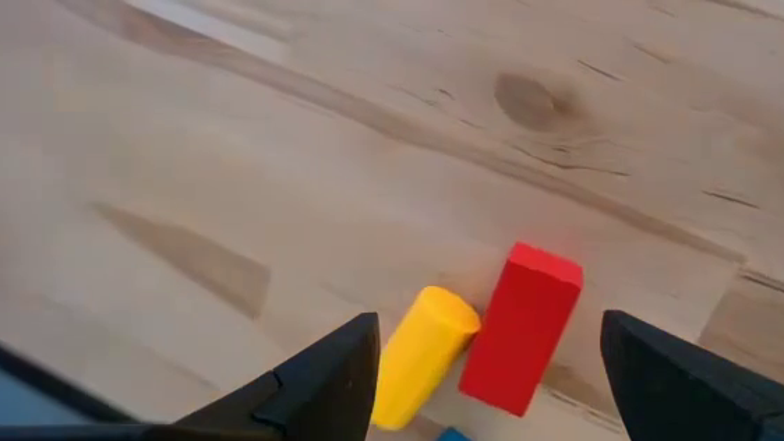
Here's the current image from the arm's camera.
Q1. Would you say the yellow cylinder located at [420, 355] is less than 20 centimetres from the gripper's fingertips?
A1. Yep.

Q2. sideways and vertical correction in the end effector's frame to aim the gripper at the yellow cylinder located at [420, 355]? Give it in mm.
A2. Move the gripper 23 millimetres left and 49 millimetres down.

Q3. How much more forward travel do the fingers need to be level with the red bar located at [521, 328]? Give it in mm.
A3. 56 millimetres in the pointing direction.

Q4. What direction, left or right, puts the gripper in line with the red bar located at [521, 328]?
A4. Right!

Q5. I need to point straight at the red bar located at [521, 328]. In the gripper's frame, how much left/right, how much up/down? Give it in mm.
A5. To center the red bar located at [521, 328] on the tool axis, the gripper moves 16 millimetres right and 32 millimetres down.

